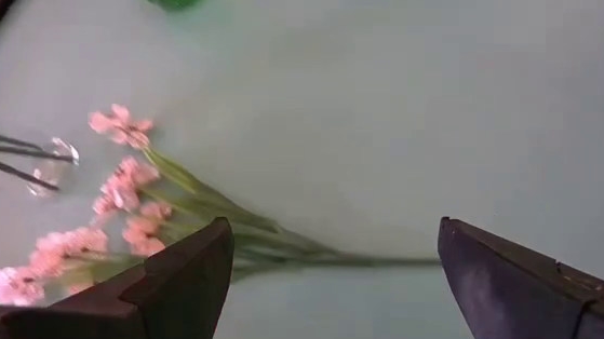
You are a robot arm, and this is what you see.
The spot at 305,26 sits 306 mm from the camera.
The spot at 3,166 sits 268 mm from the camera.
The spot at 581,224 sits 225 mm from the camera.
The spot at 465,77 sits 267 mm from the camera.
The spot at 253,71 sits 304 mm from the camera.
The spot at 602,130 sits 238 mm from the camera.
